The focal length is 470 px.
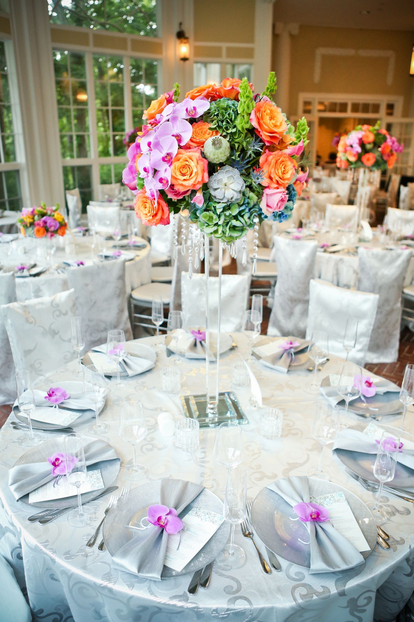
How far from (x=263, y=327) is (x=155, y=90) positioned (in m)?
5.47

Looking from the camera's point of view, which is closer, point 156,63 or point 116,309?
point 116,309

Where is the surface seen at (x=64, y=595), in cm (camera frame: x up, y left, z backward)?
(-74, 37, -122)

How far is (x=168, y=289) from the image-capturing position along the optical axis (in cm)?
397

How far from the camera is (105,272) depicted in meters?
2.95

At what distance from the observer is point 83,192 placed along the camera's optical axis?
770 cm

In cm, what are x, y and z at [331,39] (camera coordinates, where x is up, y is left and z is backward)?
(646, -295, -1126)

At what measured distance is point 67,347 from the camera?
2.35m

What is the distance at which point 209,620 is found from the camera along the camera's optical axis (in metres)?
1.04

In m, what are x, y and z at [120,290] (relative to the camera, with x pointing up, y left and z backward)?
(0.13, 0.56, -3.06)

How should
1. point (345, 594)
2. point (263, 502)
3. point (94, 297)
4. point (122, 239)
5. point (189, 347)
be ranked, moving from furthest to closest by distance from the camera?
point (122, 239), point (94, 297), point (189, 347), point (263, 502), point (345, 594)

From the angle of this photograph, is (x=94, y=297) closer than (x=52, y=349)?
No

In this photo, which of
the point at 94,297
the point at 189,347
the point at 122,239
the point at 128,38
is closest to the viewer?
the point at 189,347

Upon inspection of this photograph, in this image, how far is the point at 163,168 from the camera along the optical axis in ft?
4.28

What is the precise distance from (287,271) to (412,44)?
1132cm

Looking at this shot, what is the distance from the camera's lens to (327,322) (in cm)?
259

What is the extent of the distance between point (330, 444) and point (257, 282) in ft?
11.1

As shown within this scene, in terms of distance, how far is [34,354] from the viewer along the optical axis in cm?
223

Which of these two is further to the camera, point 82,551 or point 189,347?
point 189,347

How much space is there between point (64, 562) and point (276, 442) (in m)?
0.75

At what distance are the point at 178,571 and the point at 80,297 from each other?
2075mm

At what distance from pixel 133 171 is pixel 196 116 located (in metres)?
0.28

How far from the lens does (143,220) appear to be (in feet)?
4.70
